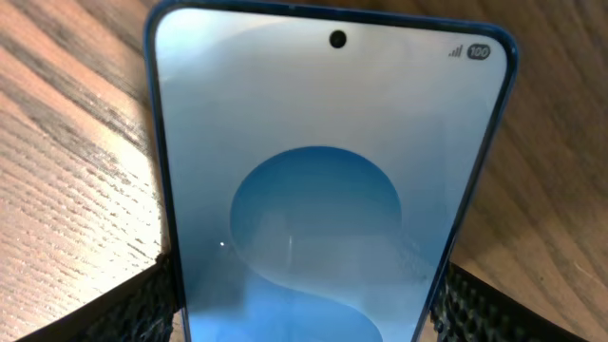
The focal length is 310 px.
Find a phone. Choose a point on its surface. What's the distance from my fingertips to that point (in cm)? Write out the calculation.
Where the fingertips would meet: pixel (303, 280), depth ≈ 9.5 cm
Phone: pixel (328, 107), depth ≈ 6.9 cm
Forward = object depth - fingertip depth = 6.9 - 9.5 = -2.6 cm
Right of the fingertips ≈ 0.6 cm
Down from the fingertips ≈ -4.8 cm
Distance = √(forward² + right² + down²) = √((-2.6)² + 0.6² + (-4.8)²) = 5.5 cm
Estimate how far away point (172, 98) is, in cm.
6.8
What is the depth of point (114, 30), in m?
0.067
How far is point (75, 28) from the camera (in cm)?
6.6
